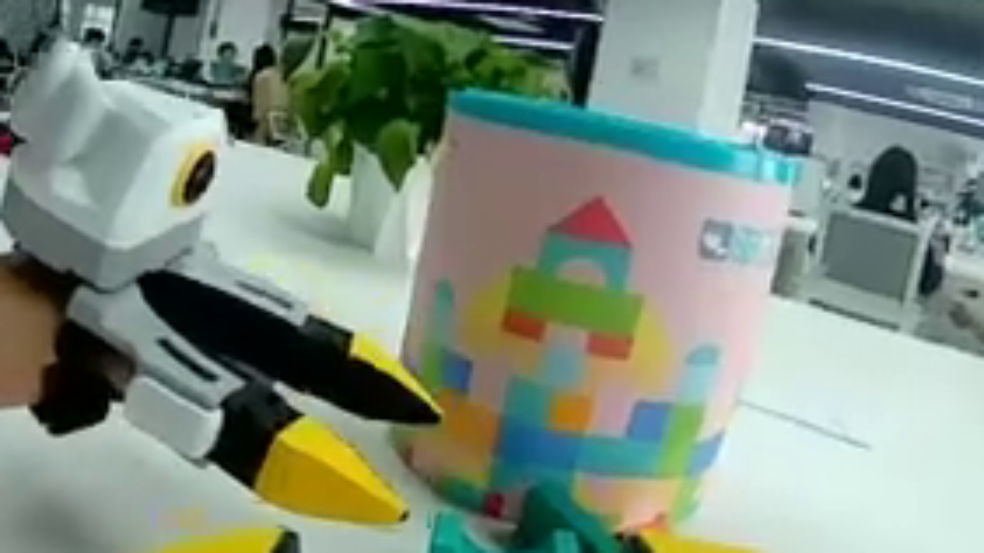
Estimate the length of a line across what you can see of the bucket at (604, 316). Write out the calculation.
Actual span: about 18.0 cm
Opposite edges: (410, 281), (749, 353)
Span in pixels = sqrt((749 - 410)^2 + (353 - 281)^2) = 347 px
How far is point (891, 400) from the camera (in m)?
0.631
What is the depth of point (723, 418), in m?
0.350
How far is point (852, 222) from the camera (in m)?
2.389
